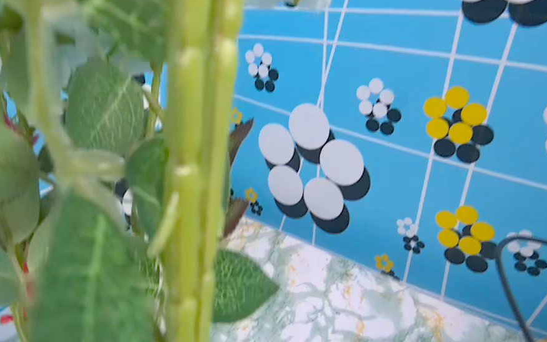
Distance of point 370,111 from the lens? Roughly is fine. About 73 cm from the camera.
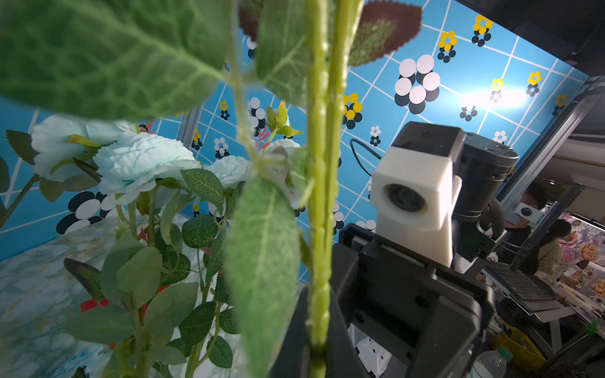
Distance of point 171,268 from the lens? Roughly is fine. About 19 cm from the camera.
